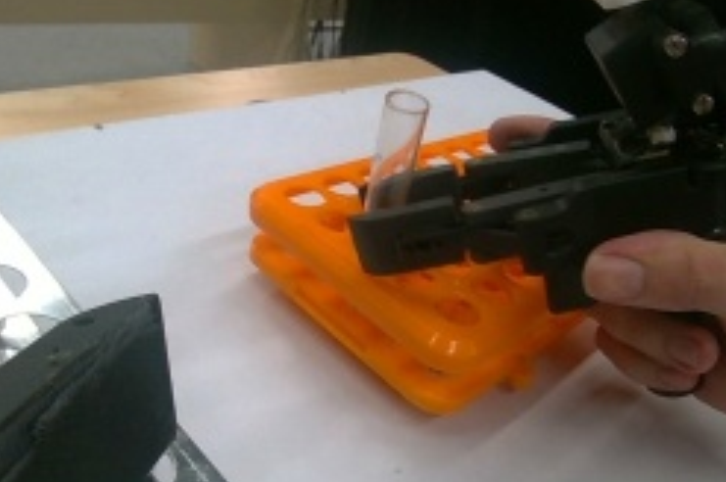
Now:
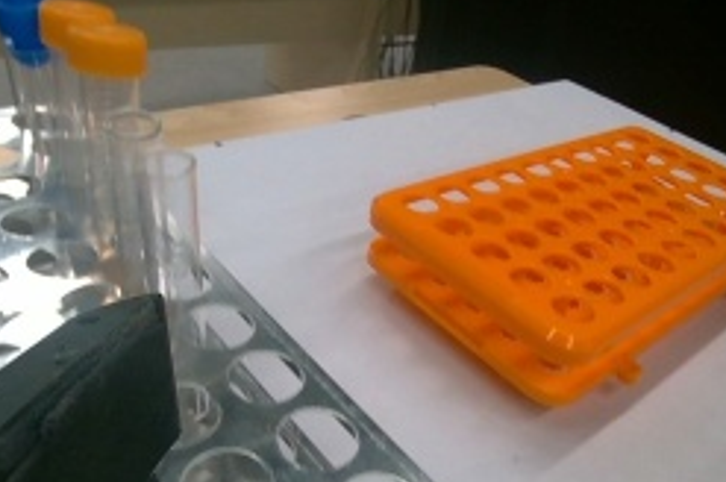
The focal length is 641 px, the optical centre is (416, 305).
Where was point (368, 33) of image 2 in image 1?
[296, 16]
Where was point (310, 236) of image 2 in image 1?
[192, 229]
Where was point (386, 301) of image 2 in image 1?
[269, 300]
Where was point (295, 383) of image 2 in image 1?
hidden
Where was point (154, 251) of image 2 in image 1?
out of view
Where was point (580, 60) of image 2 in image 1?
[504, 51]
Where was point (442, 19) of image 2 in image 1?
[369, 4]
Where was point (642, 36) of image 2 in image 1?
[566, 30]
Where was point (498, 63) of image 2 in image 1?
[418, 51]
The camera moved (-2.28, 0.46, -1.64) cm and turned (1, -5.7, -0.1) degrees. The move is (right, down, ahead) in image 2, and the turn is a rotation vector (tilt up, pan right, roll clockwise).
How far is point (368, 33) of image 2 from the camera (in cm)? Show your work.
In image 1: (296, 16)
Lens distortion: small
Corrected for the turn = (296, 16) rotated by (-1, 5.7, 0.1) degrees = (362, 33)
Disparity in x = 362 - 368 = -6 px, too small to triangulate
Estimated depth ~ 183.2 cm
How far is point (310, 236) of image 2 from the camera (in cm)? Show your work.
In image 1: (192, 229)
Lens distortion: small
Corrected for the turn = (192, 229) rotated by (-1, 5.7, 0.1) degrees = (262, 242)
Disparity in x = 262 - 310 = -48 px
Pixels from centre = 262 - 416 = -154 px
Depth = (focal length * move right - pixels from centre * move ahead) / disparity = (641 * (-2.28) - (-154) * (-1.64)) / (-48) = (-1461.48 - 252.56) / (-48) = -1714.04 / (-48) = 35.7 cm
